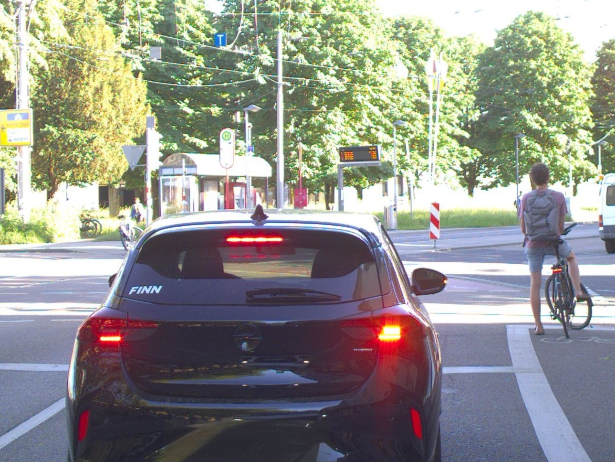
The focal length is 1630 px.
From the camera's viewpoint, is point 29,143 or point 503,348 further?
point 29,143

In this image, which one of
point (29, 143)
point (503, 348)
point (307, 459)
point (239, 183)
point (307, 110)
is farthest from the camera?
point (307, 110)

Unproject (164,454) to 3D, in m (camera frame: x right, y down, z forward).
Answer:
(-0.61, 0.95, 7.00)

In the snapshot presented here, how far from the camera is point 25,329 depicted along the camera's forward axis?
60.9 ft

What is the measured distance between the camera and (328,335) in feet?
22.8

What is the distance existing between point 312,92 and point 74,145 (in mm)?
17171

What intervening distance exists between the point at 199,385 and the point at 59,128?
56413mm

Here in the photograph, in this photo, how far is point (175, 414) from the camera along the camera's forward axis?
273 inches

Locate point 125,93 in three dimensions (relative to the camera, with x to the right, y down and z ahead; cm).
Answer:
(-699, -522, 6312)

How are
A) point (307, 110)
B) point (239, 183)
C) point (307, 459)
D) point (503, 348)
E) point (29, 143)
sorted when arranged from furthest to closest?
point (307, 110), point (239, 183), point (29, 143), point (503, 348), point (307, 459)

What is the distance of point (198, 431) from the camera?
6.95 metres

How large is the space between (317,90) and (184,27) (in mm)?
6935

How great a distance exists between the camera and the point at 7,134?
210 feet

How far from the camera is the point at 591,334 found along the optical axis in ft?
59.2

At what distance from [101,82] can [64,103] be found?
3.98 m

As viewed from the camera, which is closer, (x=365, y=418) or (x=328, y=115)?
(x=365, y=418)

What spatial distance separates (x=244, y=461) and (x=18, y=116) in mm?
50665

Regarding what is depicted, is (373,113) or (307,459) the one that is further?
(373,113)

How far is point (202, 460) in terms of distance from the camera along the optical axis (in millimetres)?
6871

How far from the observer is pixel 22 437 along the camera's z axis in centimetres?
1037

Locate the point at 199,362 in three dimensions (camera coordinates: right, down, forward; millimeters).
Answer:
(-462, 557, 6984)

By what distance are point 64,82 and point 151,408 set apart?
5758cm

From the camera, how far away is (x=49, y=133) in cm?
5512
